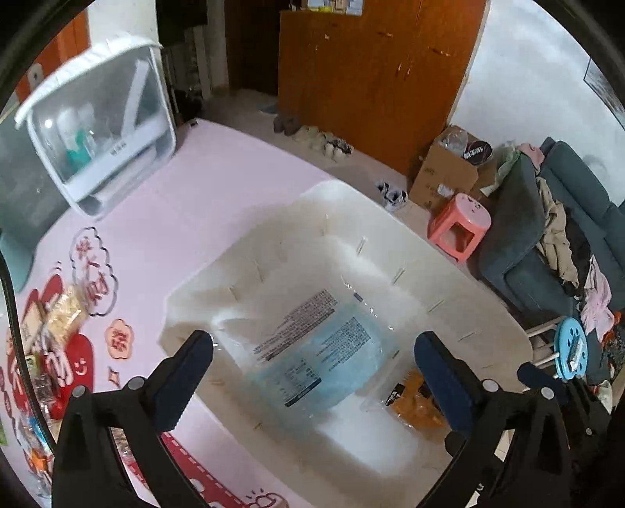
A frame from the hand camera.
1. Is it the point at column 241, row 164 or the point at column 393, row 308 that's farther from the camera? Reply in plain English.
The point at column 241, row 164 is farther.
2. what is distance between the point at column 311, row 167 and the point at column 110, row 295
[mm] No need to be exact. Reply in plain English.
Around 388 mm, point to point.
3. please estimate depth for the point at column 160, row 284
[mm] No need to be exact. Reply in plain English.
272 mm.
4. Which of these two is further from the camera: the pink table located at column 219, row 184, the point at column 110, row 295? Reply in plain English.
The pink table located at column 219, row 184.
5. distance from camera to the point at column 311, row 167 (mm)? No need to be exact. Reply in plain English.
Approximately 404 mm.
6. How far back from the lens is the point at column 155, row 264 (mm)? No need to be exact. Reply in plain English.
About 286 mm from the camera.
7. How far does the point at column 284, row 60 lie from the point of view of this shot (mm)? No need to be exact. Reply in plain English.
The point at column 284, row 60 sits about 1373 mm away.
